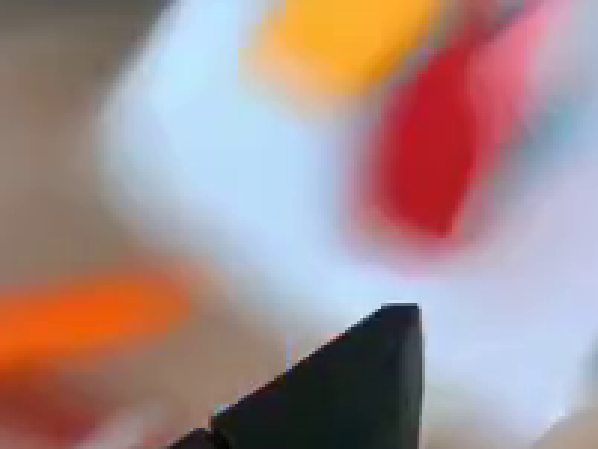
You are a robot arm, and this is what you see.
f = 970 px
depth from camera for the surface at 81,96
Answer: 27.5 cm
Tell me how far into the scene the surface at 531,84 sits, measured from the camera.
Answer: 30.6 cm
Camera-to-surface at 120,405 range?
Answer: 28.0 cm
depth from camera for the surface at 19,4
Answer: 26.8 cm
depth of the surface at 322,72
Answer: 29.7 cm
Quick one: depth of the surface at 557,227?
Answer: 27.5 cm
